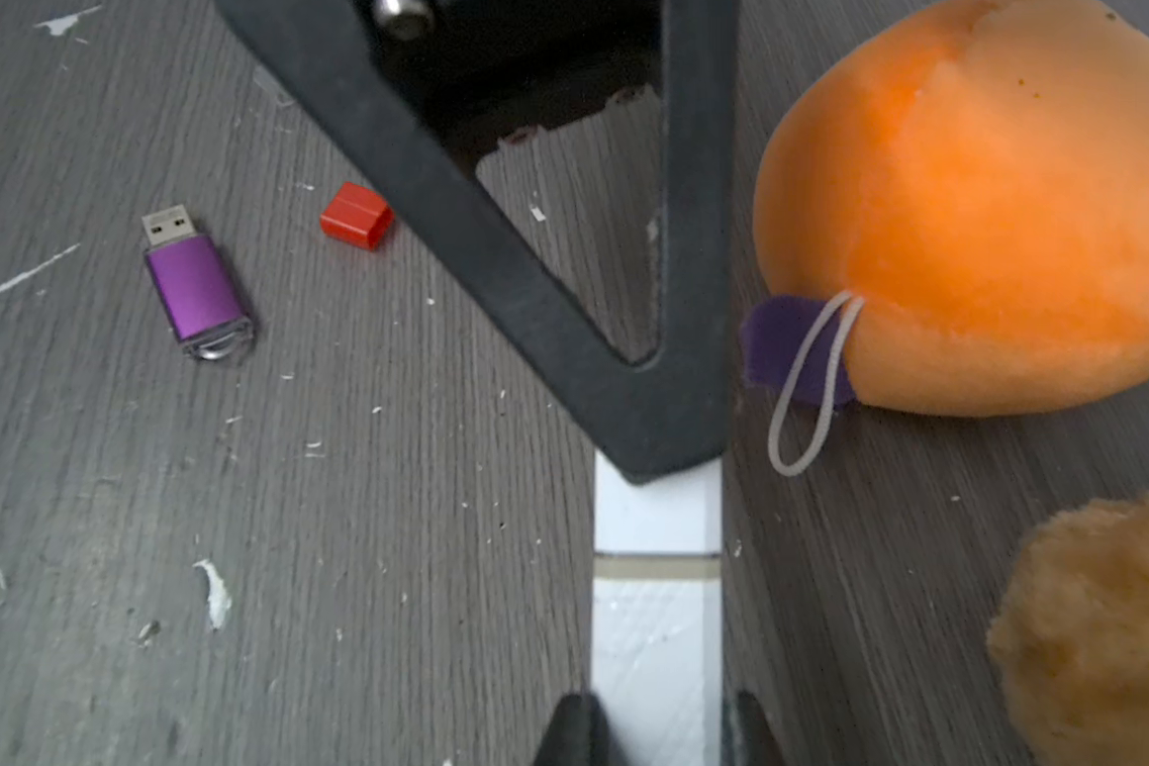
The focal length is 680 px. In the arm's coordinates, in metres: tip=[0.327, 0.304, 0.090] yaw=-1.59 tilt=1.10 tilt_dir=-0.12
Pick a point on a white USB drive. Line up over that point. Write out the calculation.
White USB drive: pixel (655, 641)
Spot straight below the gripper: (668, 725)
Error right in the image ≈ -0.004 m
Error up in the image ≈ 0.008 m
Image right, in the arm's axes = (cos(yaw), sin(yaw)) = (cos(-1.59), sin(-1.59)) = (-0.019, -1.000)
Image up, in the arm's axes = (-sin(yaw), cos(yaw)) = (1.000, -0.019)
Move = error right · image right + error up · image up = -0.004 · (-0.019, -1.000) + 0.008 · (1.000, -0.019) = (0.008, 0.004) m
Goal = tip + move = (0.327, 0.304) + (0.008, 0.004) = (0.335, 0.308) m
Length of the move = √(0.008² + 0.004²) = 0.009 m
Lined up before moving (within 0.02 m)? 0.009 < 0.02, so yes
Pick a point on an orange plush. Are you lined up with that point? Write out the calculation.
Orange plush: pixel (990, 199)
Spot straight below the gripper: (668, 725)
Error right in the image ≈ 0.065 m
Error up in the image ≈ 0.093 m
Image right, in the arm's axes = (cos(yaw), sin(yaw)) = (cos(-1.59), sin(-1.59)) = (-0.019, -1.000)
Image up, in the arm's axes = (-sin(yaw), cos(yaw)) = (1.000, -0.019)
Move = error right · image right + error up · image up = 0.065 · (-0.019, -1.000) + 0.093 · (1.000, -0.019) = (0.092, -0.067) m
Goal = tip + move = (0.327, 0.304) + (0.092, -0.067) = (0.419, 0.237) m
Length of the move = √(0.092² + (-0.067)²) = 0.114 m
Lined up (within 0.02 m)? 0.114 ≥ 0.02, so no
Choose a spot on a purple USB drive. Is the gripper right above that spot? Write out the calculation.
Purple USB drive: pixel (196, 287)
Spot straight below the gripper: (668, 725)
Error right in the image ≈ -0.122 m
Error up in the image ≈ 0.106 m
Image right, in the arm's axes = (cos(yaw), sin(yaw)) = (cos(-1.59), sin(-1.59)) = (-0.019, -1.000)
Image up, in the arm's axes = (-sin(yaw), cos(yaw)) = (1.000, -0.019)
Move = error right · image right + error up · image up = -0.122 · (-0.019, -1.000) + 0.106 · (1.000, -0.019) = (0.108, 0.120) m
Goal = tip + move = (0.327, 0.304) + (0.108, 0.120) = (0.435, 0.424) m
Length of the move = √(0.108² + 0.120²) = 0.161 m
Lined up (within 0.02 m)? 0.161 ≥ 0.02, so no
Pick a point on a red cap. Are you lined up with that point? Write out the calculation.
Red cap: pixel (356, 217)
Spot straight below the gripper: (668, 725)
Error right in the image ≈ -0.087 m
Error up in the image ≈ 0.135 m
Image right, in the arm's axes = (cos(yaw), sin(yaw)) = (cos(-1.59), sin(-1.59)) = (-0.019, -1.000)
Image up, in the arm's axes = (-sin(yaw), cos(yaw)) = (1.000, -0.019)
Move = error right · image right + error up · image up = -0.087 · (-0.019, -1.000) + 0.135 · (1.000, -0.019) = (0.137, 0.084) m
Goal = tip + move = (0.327, 0.304) + (0.137, 0.084) = (0.464, 0.388) m
Length of the move = √(0.137² + 0.084²) = 0.161 m
Lined up (within 0.02 m)? 0.161 ≥ 0.02, so no
